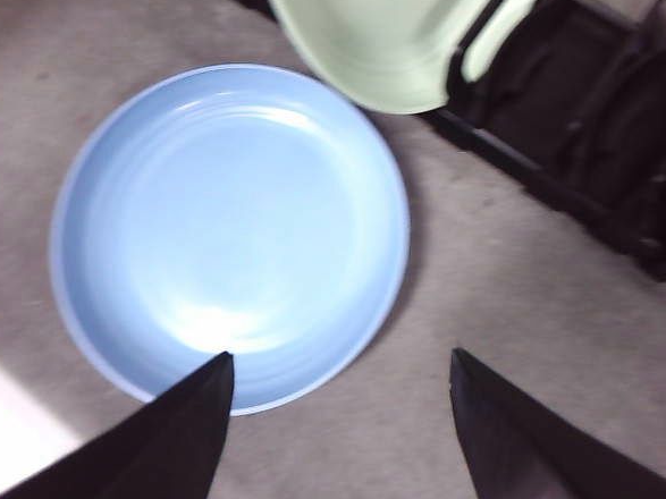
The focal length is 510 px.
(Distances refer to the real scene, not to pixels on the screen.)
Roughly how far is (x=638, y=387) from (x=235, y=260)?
0.784 ft

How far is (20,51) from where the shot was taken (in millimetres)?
348

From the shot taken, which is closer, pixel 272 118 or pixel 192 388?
pixel 192 388

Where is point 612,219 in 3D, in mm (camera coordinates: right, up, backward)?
(150, 16, -275)

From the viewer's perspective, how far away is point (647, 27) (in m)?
0.276

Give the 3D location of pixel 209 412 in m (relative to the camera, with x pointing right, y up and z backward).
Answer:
(-0.025, -0.033, -0.104)

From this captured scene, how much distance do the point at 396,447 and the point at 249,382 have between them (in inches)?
3.55

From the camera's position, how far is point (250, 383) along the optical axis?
0.289m

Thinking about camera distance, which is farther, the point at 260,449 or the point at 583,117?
the point at 260,449

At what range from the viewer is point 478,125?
290 millimetres

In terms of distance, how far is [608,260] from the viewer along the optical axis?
29.4 centimetres

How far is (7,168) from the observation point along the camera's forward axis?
1.099 ft

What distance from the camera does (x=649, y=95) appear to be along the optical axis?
29.3 centimetres

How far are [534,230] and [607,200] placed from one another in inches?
1.62

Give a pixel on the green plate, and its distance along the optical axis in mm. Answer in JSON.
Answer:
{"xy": [387, 32], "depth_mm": 280}

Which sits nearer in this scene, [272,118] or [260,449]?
[260,449]

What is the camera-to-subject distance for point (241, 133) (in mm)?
321

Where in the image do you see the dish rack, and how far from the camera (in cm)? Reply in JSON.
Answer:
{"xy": [603, 144], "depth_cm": 28.7}

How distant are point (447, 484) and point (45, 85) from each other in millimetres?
353

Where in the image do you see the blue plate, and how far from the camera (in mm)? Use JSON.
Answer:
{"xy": [229, 235], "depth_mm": 312}
